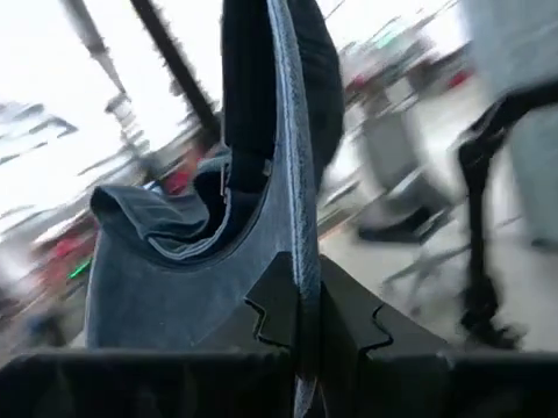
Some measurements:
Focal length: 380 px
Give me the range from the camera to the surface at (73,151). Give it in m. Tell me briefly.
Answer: Estimated at 3.2 m.
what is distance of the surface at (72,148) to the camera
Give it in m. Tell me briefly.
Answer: Roughly 3.2 m.
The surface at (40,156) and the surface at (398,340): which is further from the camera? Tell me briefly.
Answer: the surface at (40,156)
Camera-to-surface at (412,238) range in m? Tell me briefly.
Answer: Maybe 2.0 m.
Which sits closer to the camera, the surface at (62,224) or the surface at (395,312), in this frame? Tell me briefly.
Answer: The surface at (395,312) sits closer.
